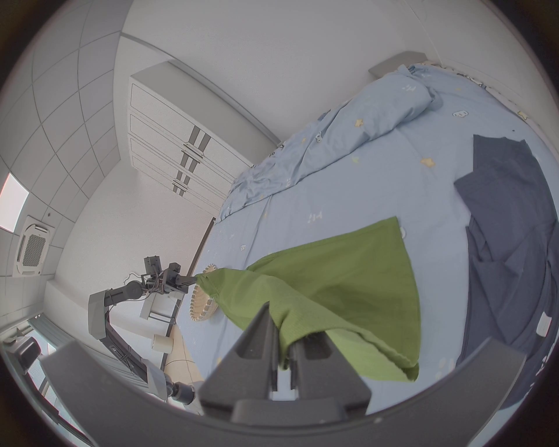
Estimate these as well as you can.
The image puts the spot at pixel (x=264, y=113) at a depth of 135 centimetres.
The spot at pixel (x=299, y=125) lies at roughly 140 centimetres from the camera.
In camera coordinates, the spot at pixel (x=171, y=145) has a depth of 129 centimetres.
